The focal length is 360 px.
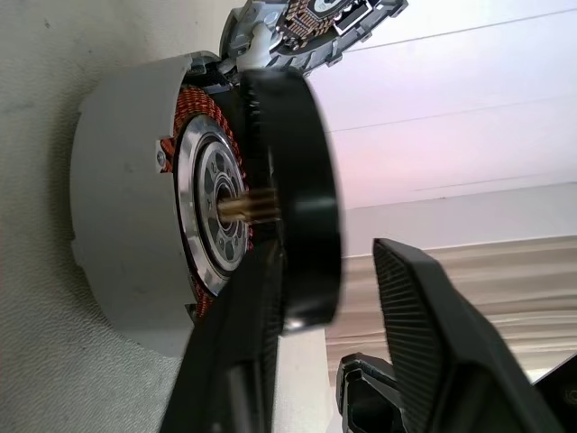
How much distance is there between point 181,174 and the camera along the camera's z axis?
96 mm

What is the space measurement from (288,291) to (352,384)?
4.11 inches

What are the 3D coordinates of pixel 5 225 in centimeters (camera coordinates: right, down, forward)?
(-6.3, 0.2, 7.8)

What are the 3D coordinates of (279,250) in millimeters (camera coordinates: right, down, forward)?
(-3, 9, 102)

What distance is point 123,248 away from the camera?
88 mm

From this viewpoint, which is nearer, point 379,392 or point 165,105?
point 165,105

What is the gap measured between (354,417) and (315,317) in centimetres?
10.4

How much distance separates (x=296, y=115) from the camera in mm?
101

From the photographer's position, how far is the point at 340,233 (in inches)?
3.69

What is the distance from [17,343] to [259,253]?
0.060 metres

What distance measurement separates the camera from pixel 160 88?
0.096m

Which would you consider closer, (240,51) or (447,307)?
(447,307)

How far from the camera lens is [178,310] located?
0.308 feet

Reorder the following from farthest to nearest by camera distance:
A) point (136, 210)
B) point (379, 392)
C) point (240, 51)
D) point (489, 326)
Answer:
point (379, 392) → point (240, 51) → point (136, 210) → point (489, 326)

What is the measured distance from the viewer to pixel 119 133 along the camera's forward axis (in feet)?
0.298

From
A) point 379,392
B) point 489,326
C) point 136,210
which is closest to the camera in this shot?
point 489,326

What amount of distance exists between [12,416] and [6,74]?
7.6 cm

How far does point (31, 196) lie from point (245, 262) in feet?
0.181

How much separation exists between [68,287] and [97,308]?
0.040 feet

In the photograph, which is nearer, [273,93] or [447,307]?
[447,307]

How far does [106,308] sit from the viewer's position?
3.77 inches

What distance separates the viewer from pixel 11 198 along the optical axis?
80 millimetres

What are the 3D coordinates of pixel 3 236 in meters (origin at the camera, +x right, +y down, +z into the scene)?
(-0.063, 0.004, 0.077)
